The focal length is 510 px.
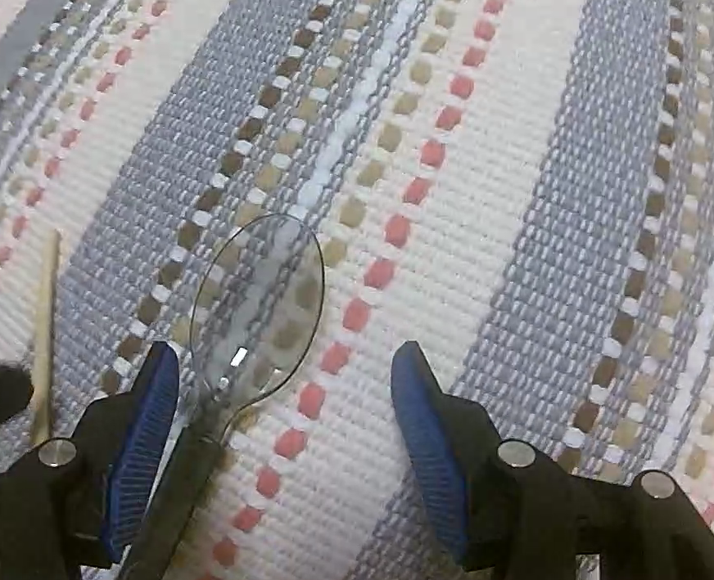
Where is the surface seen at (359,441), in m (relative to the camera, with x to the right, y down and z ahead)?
(0.001, 0.040, 0.130)

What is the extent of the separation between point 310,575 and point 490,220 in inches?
4.36

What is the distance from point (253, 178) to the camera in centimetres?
15.0

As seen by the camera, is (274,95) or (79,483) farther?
(274,95)

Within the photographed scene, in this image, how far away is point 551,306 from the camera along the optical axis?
133mm

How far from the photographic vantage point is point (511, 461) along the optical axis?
0.08m

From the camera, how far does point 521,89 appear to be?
5.79 inches

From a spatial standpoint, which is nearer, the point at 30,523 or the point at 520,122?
the point at 30,523

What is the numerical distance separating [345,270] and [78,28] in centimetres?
16.7

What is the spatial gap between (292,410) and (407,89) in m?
0.10

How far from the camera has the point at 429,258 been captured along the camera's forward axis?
13.9 cm

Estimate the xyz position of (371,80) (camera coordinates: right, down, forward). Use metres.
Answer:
(0.006, -0.067, 0.153)

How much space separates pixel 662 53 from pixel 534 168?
7.6cm

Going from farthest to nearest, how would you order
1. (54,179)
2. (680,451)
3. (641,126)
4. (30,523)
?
1. (54,179)
2. (641,126)
3. (680,451)
4. (30,523)

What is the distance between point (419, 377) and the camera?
0.11 metres

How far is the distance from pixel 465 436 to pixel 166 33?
177mm

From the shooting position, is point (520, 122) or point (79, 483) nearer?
point (79, 483)

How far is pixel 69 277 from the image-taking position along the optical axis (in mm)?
151

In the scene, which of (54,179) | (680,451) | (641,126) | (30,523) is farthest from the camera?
(54,179)

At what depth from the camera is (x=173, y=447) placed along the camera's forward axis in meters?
0.13

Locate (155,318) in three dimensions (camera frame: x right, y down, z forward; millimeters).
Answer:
(-60, 9, 144)

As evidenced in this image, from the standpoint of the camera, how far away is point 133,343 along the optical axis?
143 mm

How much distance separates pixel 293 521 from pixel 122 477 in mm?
64
